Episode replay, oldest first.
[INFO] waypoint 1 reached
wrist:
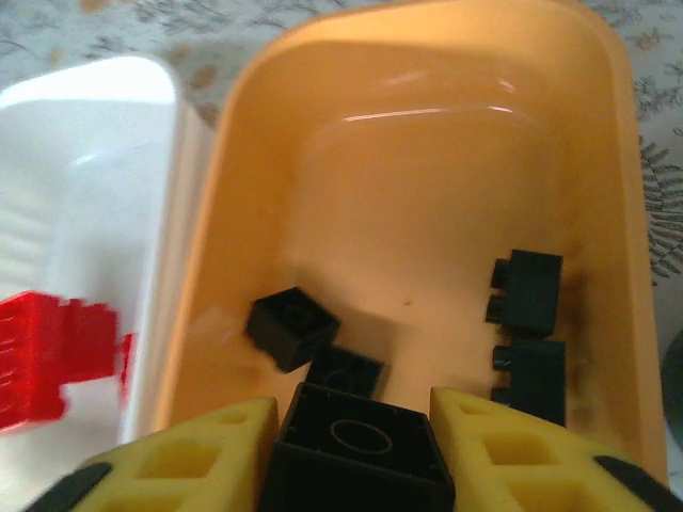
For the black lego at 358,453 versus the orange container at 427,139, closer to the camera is the black lego.
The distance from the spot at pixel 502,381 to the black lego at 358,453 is 13.2 centimeters.
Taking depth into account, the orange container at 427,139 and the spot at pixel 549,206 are 7.1 centimeters apart.
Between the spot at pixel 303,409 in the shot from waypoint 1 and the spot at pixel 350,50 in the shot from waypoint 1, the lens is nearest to the spot at pixel 303,409 in the shot from waypoint 1.
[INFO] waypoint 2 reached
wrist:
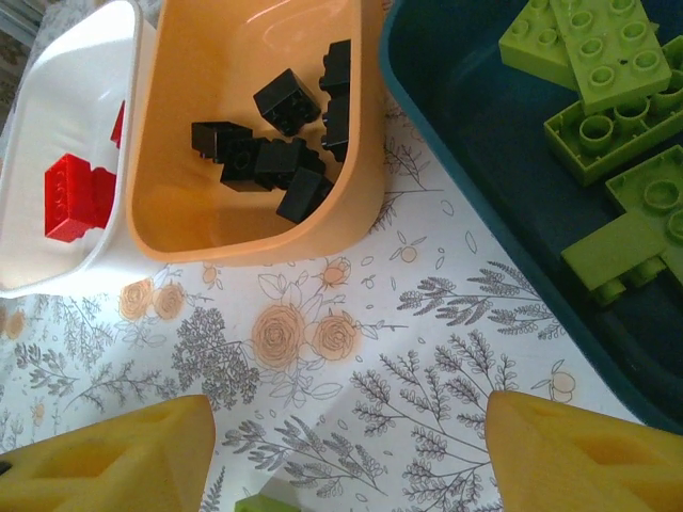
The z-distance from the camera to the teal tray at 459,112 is 24.1 centimeters.
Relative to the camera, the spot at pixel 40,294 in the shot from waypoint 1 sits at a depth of 20.8 centimeters.
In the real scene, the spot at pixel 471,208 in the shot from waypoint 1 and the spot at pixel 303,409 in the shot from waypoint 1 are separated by 15.4 centimeters, point to point.
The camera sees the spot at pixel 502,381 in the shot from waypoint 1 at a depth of 18.1 centimeters.
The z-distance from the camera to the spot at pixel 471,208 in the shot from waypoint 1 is 20.8 centimeters.
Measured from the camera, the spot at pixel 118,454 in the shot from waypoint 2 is 7.0 centimeters away.
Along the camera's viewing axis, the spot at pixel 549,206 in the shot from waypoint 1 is 19.5 centimeters out.
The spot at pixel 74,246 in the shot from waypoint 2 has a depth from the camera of 38.3 centimeters.
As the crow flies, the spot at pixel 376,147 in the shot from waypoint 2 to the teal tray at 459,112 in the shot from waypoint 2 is 5.8 centimeters.
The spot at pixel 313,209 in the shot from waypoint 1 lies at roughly 23.2 centimeters from the camera.
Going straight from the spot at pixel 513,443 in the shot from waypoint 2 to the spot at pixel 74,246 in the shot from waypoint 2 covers 41.7 centimeters.
